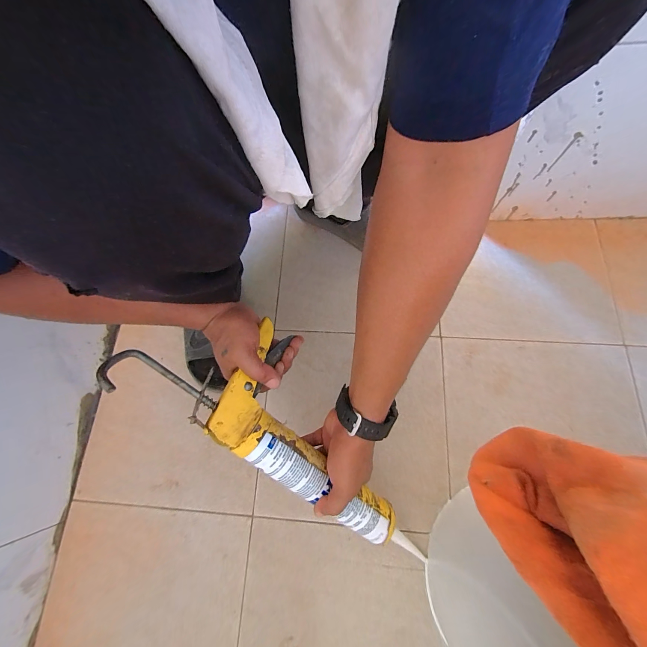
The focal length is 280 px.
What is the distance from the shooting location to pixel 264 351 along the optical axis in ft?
1.125

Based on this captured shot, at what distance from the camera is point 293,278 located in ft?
1.818

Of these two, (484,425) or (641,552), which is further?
(484,425)

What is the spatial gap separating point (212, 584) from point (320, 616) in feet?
0.540

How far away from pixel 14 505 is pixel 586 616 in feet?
1.987

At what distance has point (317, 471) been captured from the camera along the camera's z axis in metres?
0.324

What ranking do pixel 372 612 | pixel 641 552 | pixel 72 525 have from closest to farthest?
pixel 641 552 < pixel 372 612 < pixel 72 525

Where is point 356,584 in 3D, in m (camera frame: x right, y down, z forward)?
(0.048, 0.376, 0.409)

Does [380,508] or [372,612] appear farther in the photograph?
[372,612]

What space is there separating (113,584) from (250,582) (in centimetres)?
21.8

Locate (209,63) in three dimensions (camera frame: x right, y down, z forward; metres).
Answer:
(-0.048, -0.110, 0.120)

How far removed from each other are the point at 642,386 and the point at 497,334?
0.235 meters

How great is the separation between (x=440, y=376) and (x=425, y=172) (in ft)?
1.199

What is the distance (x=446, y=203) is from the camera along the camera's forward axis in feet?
0.645

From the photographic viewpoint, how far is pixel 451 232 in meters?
0.200

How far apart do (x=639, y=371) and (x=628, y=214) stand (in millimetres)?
304

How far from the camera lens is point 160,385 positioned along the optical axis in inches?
19.91

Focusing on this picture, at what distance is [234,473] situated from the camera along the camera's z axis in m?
0.464

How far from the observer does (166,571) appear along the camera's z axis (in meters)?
0.435

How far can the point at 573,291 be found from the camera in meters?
0.508

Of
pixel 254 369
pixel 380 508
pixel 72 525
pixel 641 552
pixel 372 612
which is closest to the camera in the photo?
pixel 641 552

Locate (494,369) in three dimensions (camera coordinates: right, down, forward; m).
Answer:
(0.287, 0.077, 0.476)

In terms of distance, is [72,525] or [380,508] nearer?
[380,508]
